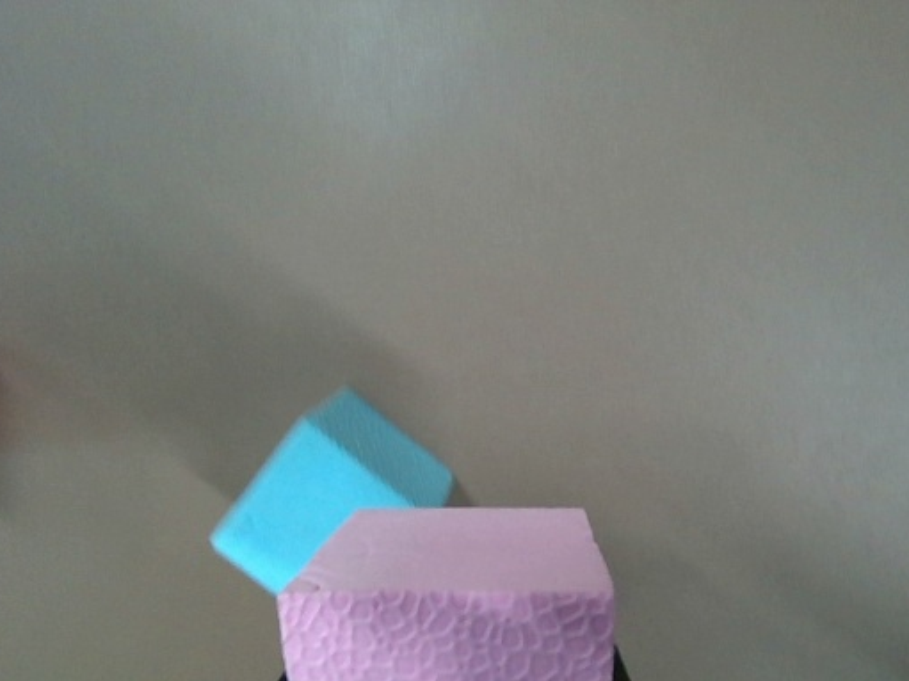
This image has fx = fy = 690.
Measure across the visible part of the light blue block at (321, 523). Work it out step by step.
Real size ≈ 8.0 cm
Opposite edges: (268, 590), (397, 429)
Size in pixels = √((397 - 268)² + (590 - 429)²) = 206 px
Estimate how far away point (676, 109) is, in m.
0.26
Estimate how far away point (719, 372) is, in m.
0.28
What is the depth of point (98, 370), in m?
0.29
